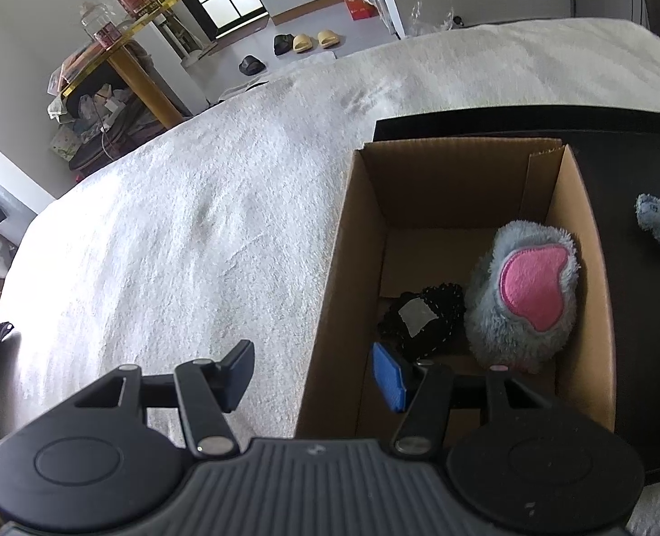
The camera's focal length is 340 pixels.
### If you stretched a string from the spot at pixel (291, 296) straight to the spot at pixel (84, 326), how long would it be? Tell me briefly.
The distance is about 0.374 metres.

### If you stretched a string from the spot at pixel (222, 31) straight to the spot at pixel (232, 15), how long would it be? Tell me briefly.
The distance is about 0.192 metres.

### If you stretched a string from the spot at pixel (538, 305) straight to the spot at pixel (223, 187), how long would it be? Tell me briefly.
The distance is about 0.411 metres.

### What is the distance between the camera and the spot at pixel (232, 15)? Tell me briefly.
Roughly 2.250 metres from the viewpoint.

